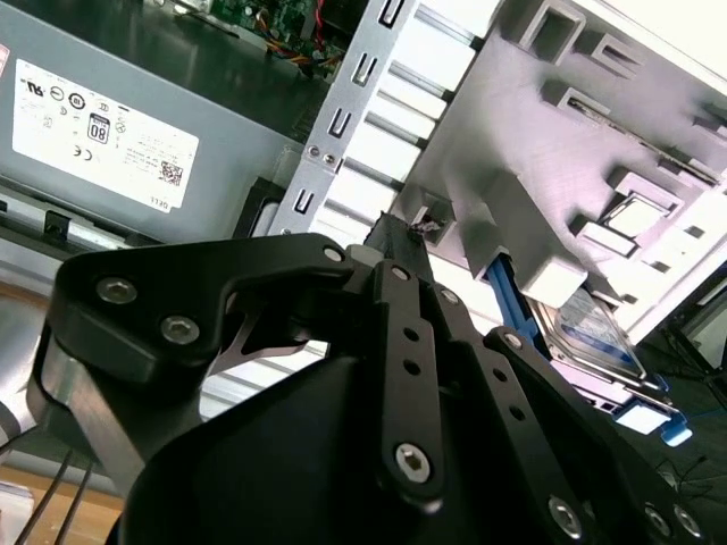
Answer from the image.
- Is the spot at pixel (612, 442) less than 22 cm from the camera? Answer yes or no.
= Yes.
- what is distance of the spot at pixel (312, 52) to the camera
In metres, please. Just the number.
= 0.304
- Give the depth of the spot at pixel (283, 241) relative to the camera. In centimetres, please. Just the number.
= 11.1
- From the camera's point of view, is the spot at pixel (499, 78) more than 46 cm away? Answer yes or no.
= No.
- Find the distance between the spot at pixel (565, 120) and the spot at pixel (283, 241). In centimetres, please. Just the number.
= 29.9
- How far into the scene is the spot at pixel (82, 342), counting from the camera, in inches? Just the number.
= 2.8
